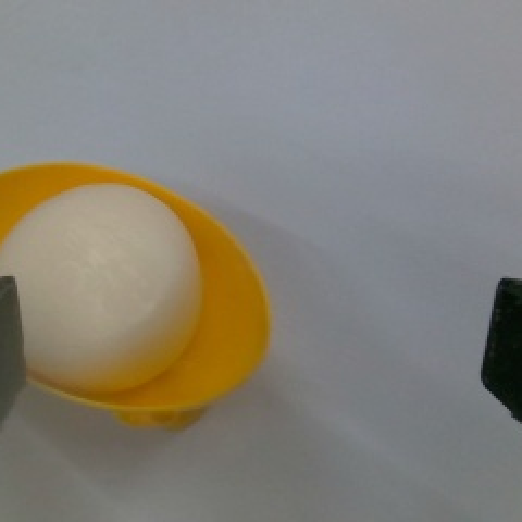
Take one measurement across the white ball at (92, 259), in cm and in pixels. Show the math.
Actual span ≈ 6.8 cm
Endpoints: (65, 191), (142, 381)
Span in the image = √((142 - 65)² + (381 - 191)²) = 205 px
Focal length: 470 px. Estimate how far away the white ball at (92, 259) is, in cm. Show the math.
Distance = focal length × actual span / span in the image = 470 × 6.8 / 205 = 15.6 cm
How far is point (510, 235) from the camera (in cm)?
19.6
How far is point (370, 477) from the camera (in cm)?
15.9
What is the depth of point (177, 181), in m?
0.238
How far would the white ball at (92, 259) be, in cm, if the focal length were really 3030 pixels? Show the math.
Distance = focal length × actual span / span in the image = 3030 × 6.8 / 205 = 100.5 cm
